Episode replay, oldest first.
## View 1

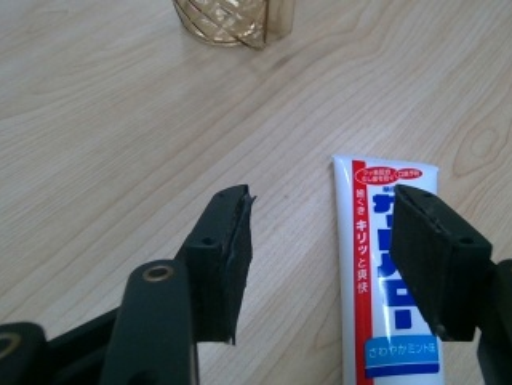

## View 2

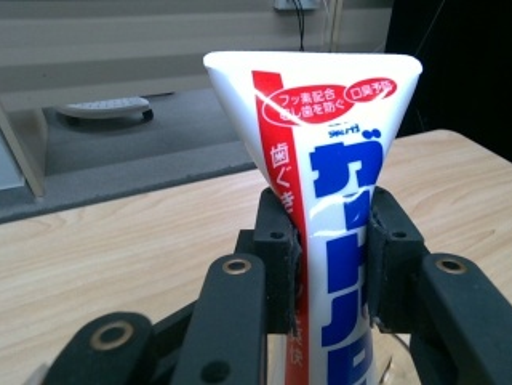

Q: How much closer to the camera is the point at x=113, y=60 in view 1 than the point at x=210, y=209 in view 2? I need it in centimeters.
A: 9.2 centimetres
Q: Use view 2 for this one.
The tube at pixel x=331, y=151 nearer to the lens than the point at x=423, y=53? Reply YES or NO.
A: YES
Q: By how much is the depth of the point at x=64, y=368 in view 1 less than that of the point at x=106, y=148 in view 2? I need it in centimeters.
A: 157.6 centimetres
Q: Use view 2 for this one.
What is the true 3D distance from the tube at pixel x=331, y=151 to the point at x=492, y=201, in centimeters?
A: about 35.4 centimetres
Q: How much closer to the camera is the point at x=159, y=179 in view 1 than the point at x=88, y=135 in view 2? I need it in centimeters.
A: 152.8 centimetres
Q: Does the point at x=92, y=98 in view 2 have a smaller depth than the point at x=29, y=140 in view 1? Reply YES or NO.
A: NO
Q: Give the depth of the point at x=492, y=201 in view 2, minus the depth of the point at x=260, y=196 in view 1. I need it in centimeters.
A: 14.9 centimetres
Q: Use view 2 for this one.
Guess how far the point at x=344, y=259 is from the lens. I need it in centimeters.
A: about 8.6 centimetres
